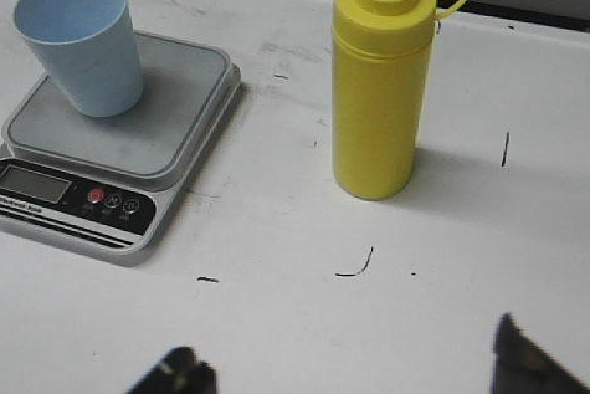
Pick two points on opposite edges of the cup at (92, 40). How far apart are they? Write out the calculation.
True size: about 7.0 cm
Edges: (46, 71), (130, 15)
Size in the image = sqrt((130 - 46)^2 + (71 - 15)^2) = 101 px
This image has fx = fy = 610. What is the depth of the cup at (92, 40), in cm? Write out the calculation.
Distance = focal length * true size / size in the image = 610 * 7.0 / 101 = 42.3 cm
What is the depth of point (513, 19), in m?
0.60
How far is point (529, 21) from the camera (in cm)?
59.9
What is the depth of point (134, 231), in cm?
43.5
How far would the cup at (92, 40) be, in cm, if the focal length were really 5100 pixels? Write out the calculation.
Distance = focal length * true size / size in the image = 5100 * 7.0 / 101 = 353.5 cm
